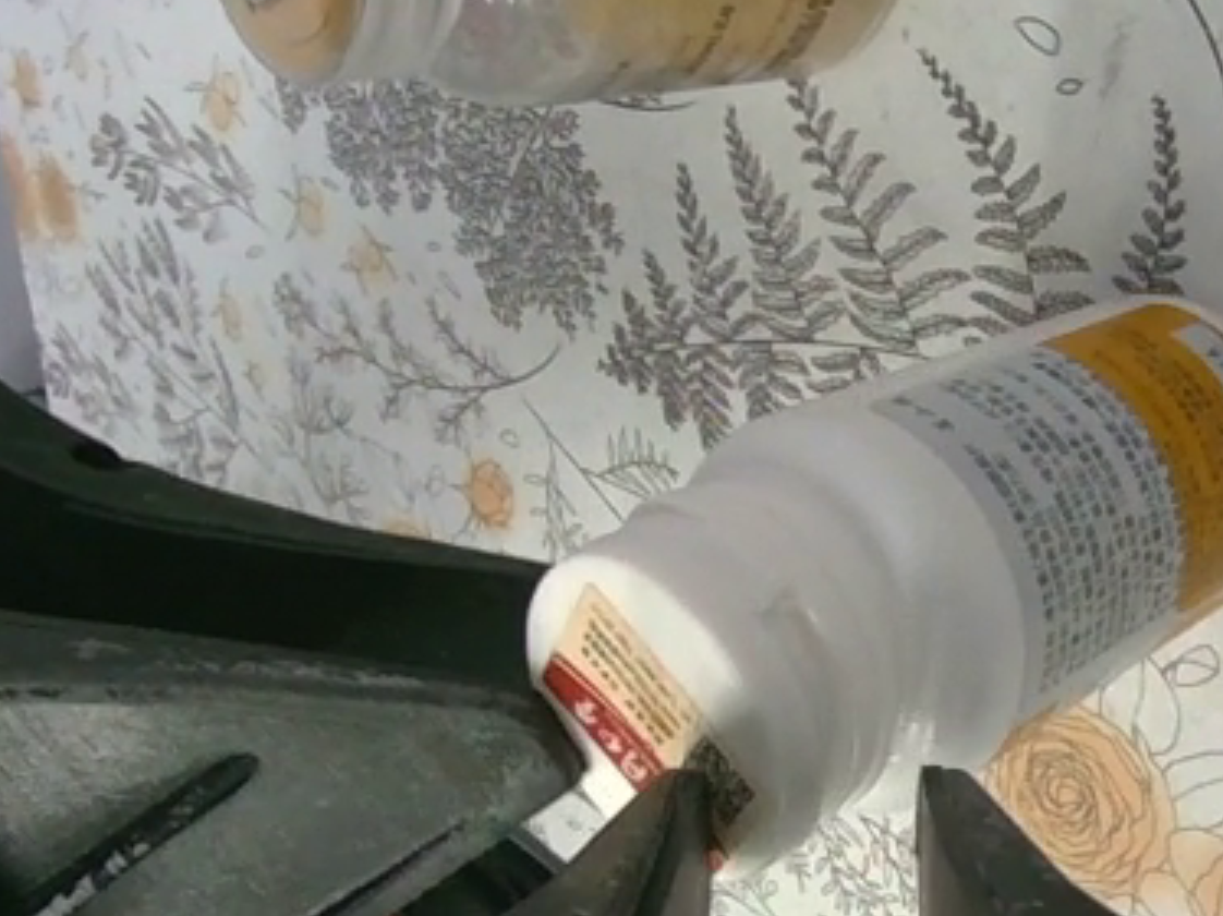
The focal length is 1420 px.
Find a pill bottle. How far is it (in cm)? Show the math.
Location: (966, 528)
Endpoints: (827, 397), (1012, 725)
Apparent size = √((1012 - 827)² + (725 - 397)²) = 377 px
Physical size ≈ 4.4 cm
Distance = focal length × physical size / apparent size = 1420 × 4.4 / 377 = 16.6 cm
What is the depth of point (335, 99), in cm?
34.5
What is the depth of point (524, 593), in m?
0.18
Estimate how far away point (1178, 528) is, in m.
0.18
